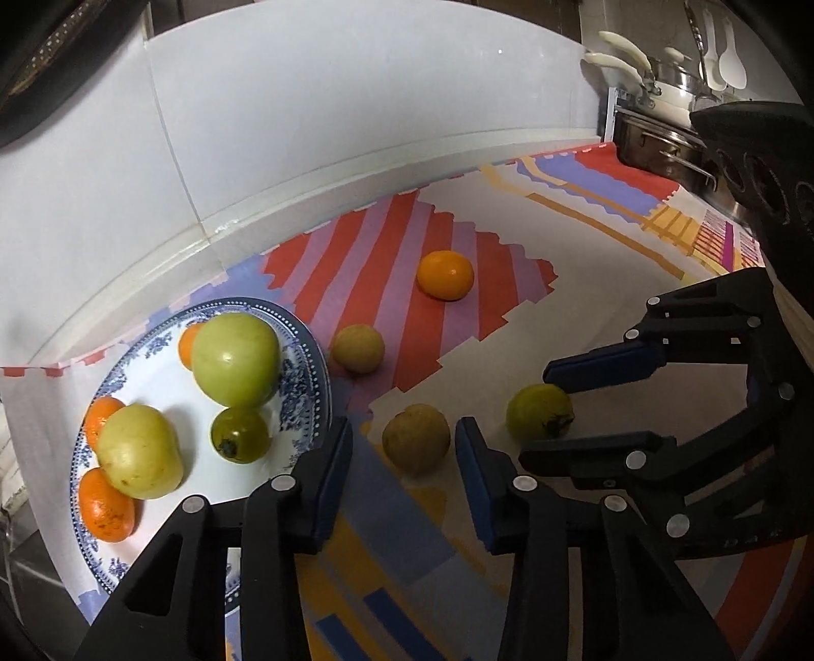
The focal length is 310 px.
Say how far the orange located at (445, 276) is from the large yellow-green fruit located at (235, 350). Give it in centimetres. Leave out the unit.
12.2
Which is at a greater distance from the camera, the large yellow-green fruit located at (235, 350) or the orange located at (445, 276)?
orange
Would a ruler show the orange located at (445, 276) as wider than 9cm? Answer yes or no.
No
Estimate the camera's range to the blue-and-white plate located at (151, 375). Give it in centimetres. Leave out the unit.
17.4
